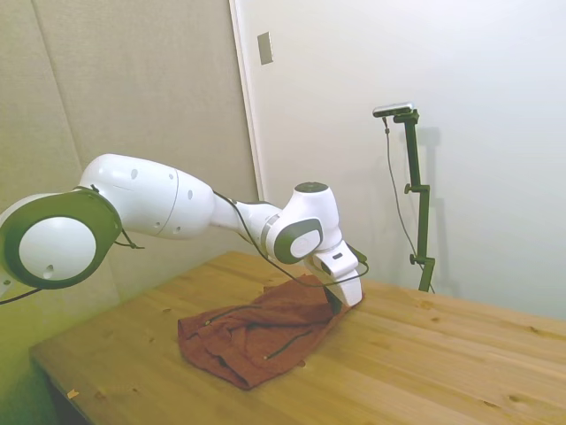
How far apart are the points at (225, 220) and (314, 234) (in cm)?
17.7
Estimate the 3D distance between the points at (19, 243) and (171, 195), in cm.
18.4
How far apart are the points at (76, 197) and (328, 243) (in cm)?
46.7
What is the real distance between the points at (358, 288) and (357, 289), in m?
0.004
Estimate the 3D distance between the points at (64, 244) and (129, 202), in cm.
10.9
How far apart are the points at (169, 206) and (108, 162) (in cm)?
9.5
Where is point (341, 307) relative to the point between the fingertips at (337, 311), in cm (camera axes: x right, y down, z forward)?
0.9, -1.2, -1.3
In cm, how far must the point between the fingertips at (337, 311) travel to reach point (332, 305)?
3.0
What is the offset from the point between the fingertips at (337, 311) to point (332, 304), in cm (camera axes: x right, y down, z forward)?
-1.6, -2.2, -1.8
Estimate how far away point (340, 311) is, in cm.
84.4
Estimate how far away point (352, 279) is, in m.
0.706
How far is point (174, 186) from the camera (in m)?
0.492
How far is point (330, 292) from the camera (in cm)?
81.4
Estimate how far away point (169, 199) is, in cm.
48.4
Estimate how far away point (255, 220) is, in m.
0.707
